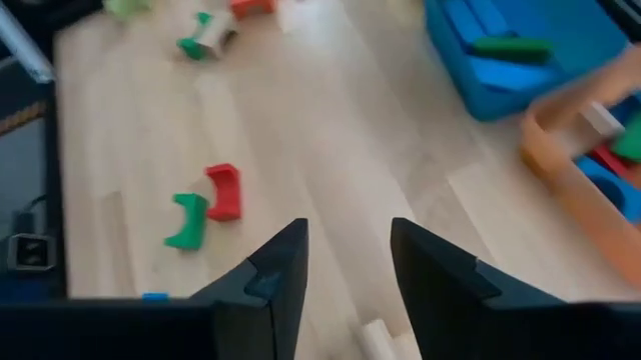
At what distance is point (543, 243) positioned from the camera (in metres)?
0.301

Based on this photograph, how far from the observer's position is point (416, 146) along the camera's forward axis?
36.1cm

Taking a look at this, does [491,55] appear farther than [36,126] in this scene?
No

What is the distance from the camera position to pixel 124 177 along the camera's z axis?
441mm

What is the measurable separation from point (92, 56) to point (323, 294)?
1.790 ft

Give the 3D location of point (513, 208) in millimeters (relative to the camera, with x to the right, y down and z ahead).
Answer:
(190, 30, 317)

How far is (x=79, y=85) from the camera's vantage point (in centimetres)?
52.7

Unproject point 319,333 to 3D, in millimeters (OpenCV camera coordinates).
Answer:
(1, 153, 320)

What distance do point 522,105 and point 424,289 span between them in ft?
1.072

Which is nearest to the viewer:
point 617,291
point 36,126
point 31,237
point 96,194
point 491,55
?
point 617,291

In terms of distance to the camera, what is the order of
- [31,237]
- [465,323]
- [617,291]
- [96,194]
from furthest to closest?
[96,194]
[31,237]
[617,291]
[465,323]

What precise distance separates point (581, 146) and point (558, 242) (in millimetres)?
89

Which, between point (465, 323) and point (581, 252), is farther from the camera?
point (581, 252)

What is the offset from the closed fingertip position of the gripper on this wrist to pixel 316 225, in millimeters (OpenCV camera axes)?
(-13, 33, 248)

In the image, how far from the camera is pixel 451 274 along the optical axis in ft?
0.231

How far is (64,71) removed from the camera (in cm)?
54.8

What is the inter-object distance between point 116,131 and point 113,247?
0.567 feet

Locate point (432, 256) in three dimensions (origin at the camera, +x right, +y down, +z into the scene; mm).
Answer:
(28, 19, 79)

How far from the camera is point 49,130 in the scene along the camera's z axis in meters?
0.502

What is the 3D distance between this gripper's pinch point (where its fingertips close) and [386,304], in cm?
23.7

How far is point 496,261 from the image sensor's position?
0.305m

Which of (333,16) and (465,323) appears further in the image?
(333,16)

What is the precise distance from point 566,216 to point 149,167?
481 mm

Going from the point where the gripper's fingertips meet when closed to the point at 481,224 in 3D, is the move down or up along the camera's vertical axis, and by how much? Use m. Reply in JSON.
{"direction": "down", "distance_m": 0.027}

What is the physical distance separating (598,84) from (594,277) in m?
0.173

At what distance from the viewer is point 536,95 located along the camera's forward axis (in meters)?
0.323

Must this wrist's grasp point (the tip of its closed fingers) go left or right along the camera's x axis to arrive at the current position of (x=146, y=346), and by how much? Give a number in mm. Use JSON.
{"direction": "left", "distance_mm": 30}
